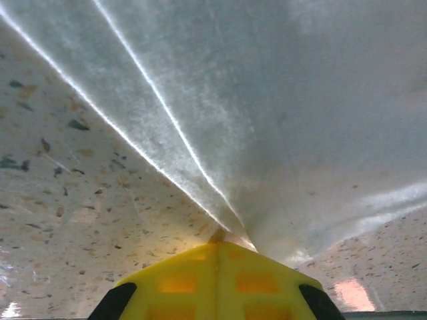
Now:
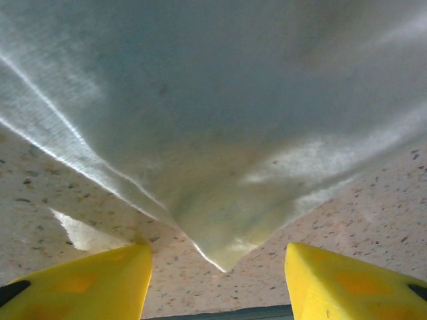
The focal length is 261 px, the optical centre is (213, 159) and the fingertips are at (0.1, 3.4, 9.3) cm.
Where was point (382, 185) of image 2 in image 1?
[412, 218]
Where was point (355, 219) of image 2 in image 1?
[378, 246]
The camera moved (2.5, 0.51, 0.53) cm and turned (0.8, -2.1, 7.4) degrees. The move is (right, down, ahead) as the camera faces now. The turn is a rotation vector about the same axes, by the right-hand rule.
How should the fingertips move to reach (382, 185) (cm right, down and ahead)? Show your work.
Same point in image 1: (412, 218)
Lens distortion: small
With the camera's turn undone = (412, 218) rotated by (-0.8, 2.1, -7.4) degrees = (435, 196)
Shift in x = 435 - 382 = 53 px
Pixels from centre = 435 - 213 = 222 px
Depth = (focal length × move right - pixels from centre × move ahead) / shift = (261 × 2.5 - 222 × 0.53) / 53 = (652.5 - 117.66) / 53 = 534.84 / 53 = 10.1 cm
Right of the camera = (x - centre x) × depth / focal length = (382 - 213) × 10.1 / 261 = 6.5 cm
Down from the camera = (y - centre y) × depth / focal length = (185 - 159) × 10.1 / 261 = 1.0 cm
From the fingertips = (right, down, depth) - fingertips = (6.5, 1.0, 10.1) - (0.1, 3.4, 9.3) = (6.4, -2.4, 0.8) cm
Would the fingertips close on that exact spot? no
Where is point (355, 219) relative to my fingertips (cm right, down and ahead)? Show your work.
Same point in image 1: (378, 246)
Lens distortion: small
With the camera's turn undone = (378, 246) rotated by (-0.8, 2.1, -7.4) degrees = (403, 229)
Shift in x = 403 - 355 = 48 px
Pixels from centre = 403 - 213 = 190 px
Depth = (focal length × move right - pixels from centre × move ahead) / shift = (261 × 2.5 - 190 × 0.53) / 48 = (652.5 - 100.7) / 48 = 551.8 / 48 = 11.5 cm
Right of the camera = (x - centre x) × depth / focal length = (355 - 213) × 11.5 / 261 = 6.3 cm
Down from the camera = (y - centre y) × depth / focal length = (219 - 159) × 11.5 / 261 = 2.6 cm
From the fingertips = (right, down, depth) - fingertips = (6.3, 2.6, 11.5) - (0.1, 3.4, 9.3) = (6.2, -0.8, 2.2) cm
Would the fingertips close on that exact spot? no
